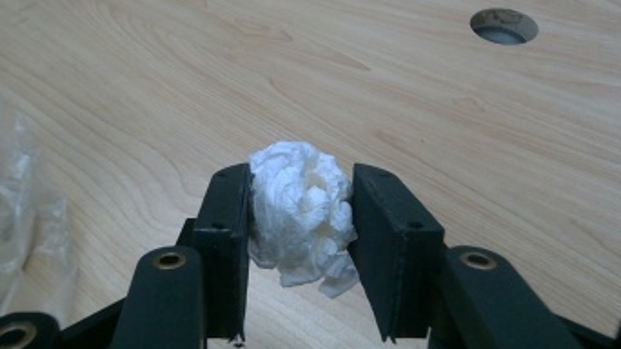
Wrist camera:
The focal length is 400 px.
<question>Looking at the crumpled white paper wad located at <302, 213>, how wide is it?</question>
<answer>2.3 cm.</answer>
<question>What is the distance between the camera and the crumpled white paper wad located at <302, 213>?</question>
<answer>9.1 cm.</answer>
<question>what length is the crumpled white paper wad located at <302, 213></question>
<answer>3.7 cm.</answer>
